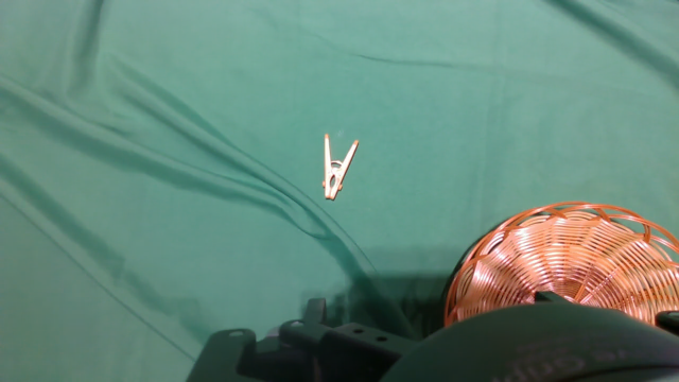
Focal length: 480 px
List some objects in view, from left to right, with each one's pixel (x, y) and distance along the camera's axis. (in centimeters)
- wooden clothespin: [335, 171]; 42.0 cm
- brown wicker basket: [604, 256]; 40.8 cm

